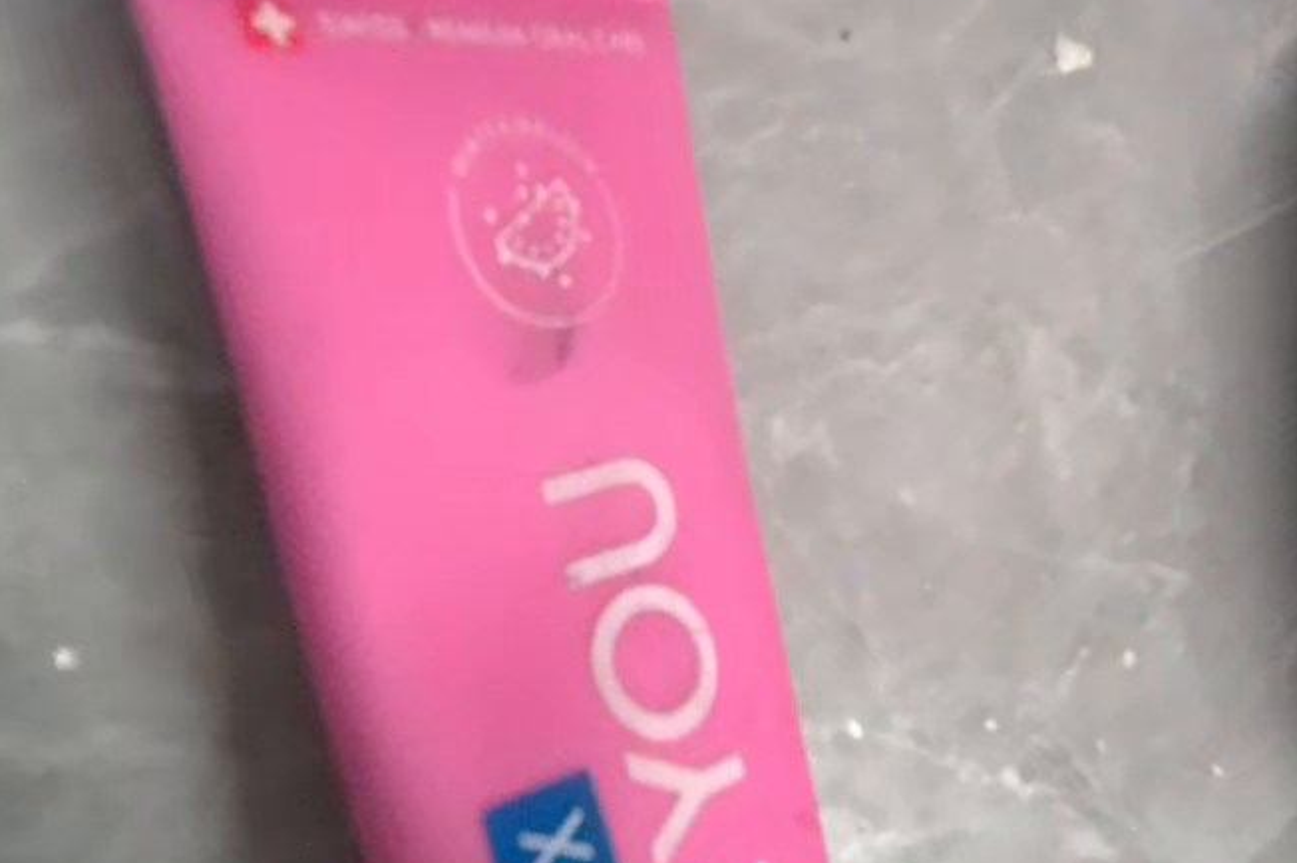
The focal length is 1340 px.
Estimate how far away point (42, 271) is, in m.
0.085
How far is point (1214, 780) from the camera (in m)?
0.150
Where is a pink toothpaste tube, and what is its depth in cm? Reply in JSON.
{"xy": [406, 50], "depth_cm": 8.6}
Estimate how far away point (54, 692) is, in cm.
8.5
